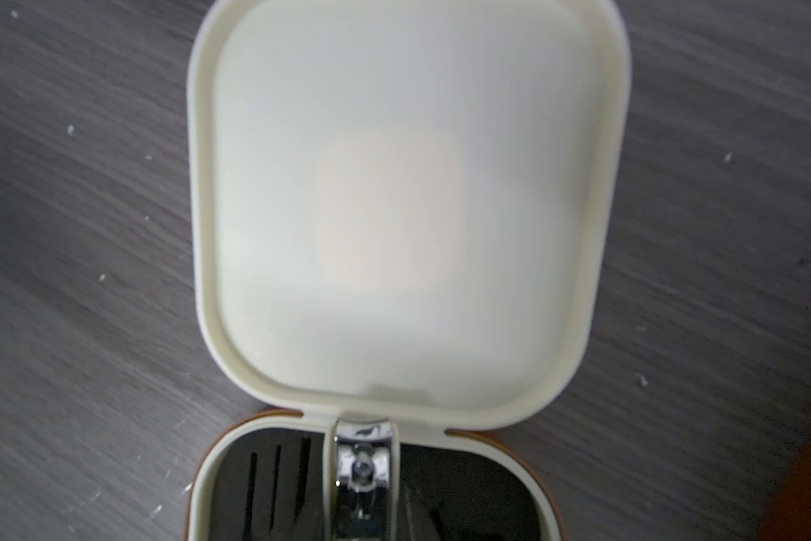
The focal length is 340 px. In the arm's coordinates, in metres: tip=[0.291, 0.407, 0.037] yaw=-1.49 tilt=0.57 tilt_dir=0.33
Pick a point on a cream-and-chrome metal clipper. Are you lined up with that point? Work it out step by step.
Cream-and-chrome metal clipper: at (360, 477)
Going straight down, the gripper lands at: (375, 503)
Offset right in the image ≈ 0.000 m
Offset up in the image ≈ 0.013 m
Image right, in the arm's axes = (cos(yaw), sin(yaw)) = (cos(-1.49), sin(-1.49)) = (0.081, -0.997)
Image up, in the arm's axes = (-sin(yaw), cos(yaw)) = (0.997, 0.081)
Move = offset right × image right + offset up × image up = 0.000 × (0.081, -0.997) + 0.013 × (0.997, 0.081) = (0.013, 0.001) m
New position = tip + move = (0.291, 0.407) + (0.013, 0.001) = (0.304, 0.408) m
Length of the move = √(0.013² + 0.001²) = 0.013 m
Lined up (within 0.02 m)? 0.013 < 0.02, so yes
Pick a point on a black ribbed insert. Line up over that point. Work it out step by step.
Black ribbed insert: at (239, 529)
Going straight down, the gripper lands at: (375, 503)
Offset right in the image ≈ -0.048 m
Offset up in the image ≈ -0.017 m
Image right, in the arm's axes = (cos(yaw), sin(yaw)) = (cos(-1.49), sin(-1.49)) = (0.081, -0.997)
Image up, in the arm's axes = (-sin(yaw), cos(yaw)) = (0.997, 0.081)
Move = offset right × image right + offset up × image up = -0.048 × (0.081, -0.997) + (-0.017) × (0.997, 0.081) = (-0.021, 0.046) m
New position = tip + move = (0.291, 0.407) + (-0.021, 0.046) = (0.270, 0.453) m
Length of the move = √((-0.021)² + 0.046²) = 0.051 m
Already lined up (within 0.02 m)? 0.051 ≥ 0.02, so no
